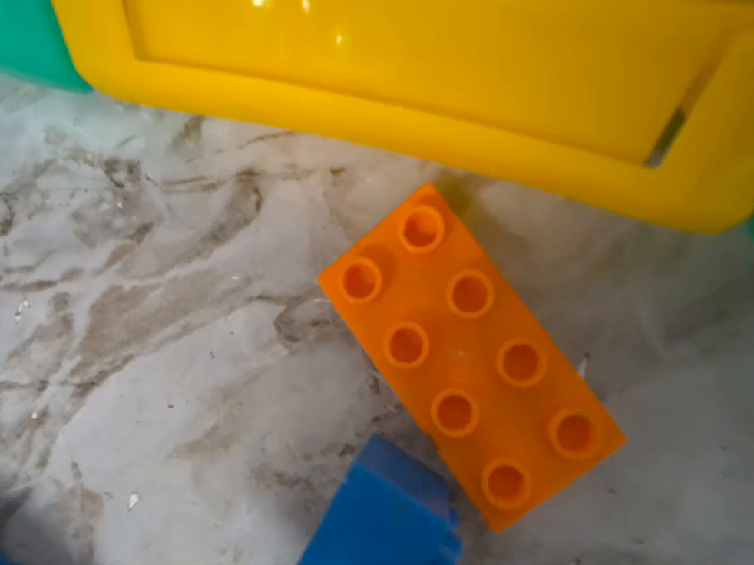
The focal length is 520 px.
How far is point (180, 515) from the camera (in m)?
0.132
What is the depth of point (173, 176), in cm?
13.5
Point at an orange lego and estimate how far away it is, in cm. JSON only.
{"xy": [484, 381], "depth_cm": 10.8}
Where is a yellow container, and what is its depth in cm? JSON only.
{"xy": [602, 45], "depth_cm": 7.2}
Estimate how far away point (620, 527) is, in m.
0.110
